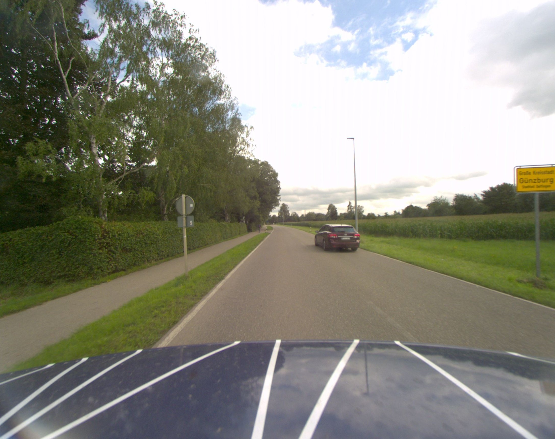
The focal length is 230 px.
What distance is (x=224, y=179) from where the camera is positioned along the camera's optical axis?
28.2 m

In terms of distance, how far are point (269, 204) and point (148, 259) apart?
190 feet

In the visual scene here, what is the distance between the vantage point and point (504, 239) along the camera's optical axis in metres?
21.2

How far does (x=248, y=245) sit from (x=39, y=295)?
11.5 metres

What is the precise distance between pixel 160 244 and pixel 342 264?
10.8m

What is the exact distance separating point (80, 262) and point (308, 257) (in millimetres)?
9299

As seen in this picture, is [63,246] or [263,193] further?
[263,193]

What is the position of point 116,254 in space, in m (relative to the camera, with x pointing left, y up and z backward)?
(7.11, -1.54, -10.23)

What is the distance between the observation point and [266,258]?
11078 mm

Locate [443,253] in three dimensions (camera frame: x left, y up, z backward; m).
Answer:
(-8.39, -1.73, -11.63)

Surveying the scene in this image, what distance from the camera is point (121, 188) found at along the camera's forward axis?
15.2 m

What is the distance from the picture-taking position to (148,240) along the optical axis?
12.8 m

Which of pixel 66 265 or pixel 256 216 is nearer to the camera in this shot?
pixel 66 265

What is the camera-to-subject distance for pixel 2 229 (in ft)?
43.6

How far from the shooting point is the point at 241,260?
10222 mm

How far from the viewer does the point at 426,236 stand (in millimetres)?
22469

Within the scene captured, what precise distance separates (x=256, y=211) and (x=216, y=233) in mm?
31267

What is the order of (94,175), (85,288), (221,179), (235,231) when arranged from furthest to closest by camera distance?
(235,231), (221,179), (94,175), (85,288)

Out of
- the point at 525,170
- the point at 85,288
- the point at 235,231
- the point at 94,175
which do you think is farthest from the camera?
the point at 235,231

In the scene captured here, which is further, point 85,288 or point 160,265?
point 160,265

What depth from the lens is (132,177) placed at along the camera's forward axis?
1651 cm

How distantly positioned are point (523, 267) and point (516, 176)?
4.46 metres

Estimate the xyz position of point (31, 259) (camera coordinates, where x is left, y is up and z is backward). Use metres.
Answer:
(9.71, -1.58, -9.14)
